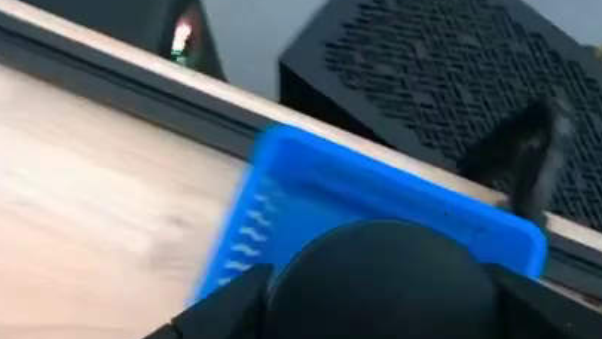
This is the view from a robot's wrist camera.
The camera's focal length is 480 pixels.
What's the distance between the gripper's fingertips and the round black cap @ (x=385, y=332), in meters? approximately 0.023 meters
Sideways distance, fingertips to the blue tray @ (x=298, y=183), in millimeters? left by 24 millimeters
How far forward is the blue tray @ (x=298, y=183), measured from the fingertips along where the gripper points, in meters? approximately 0.114 meters
